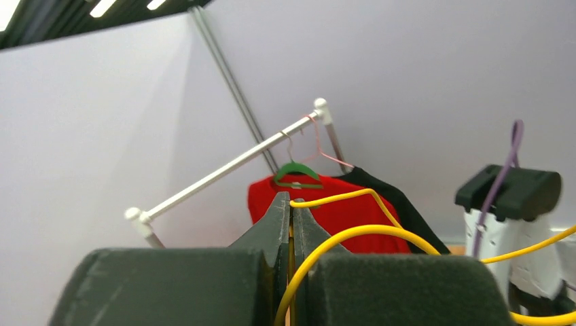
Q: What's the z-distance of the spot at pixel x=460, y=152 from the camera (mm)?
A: 812 mm
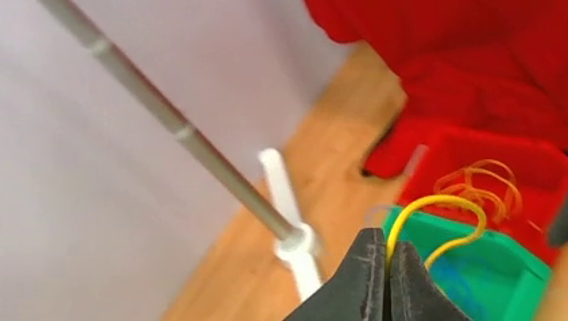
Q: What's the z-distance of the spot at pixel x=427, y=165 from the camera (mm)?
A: 670 mm
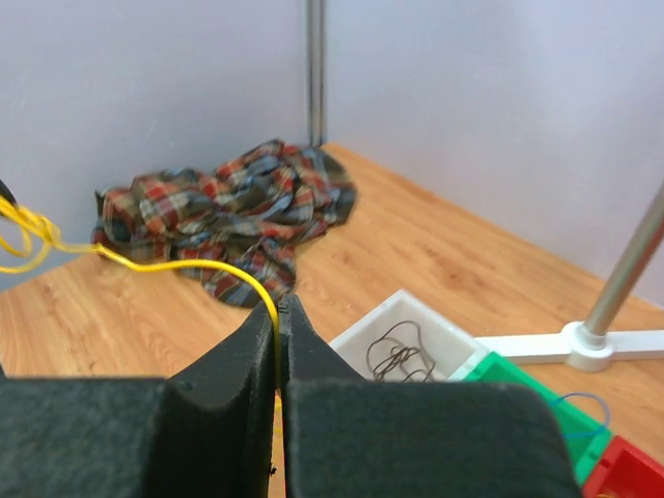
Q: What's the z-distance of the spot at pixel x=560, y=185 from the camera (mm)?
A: 650 mm
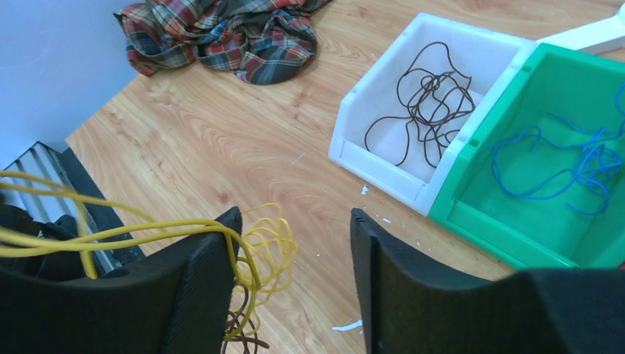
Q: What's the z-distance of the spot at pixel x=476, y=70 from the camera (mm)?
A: 335 mm
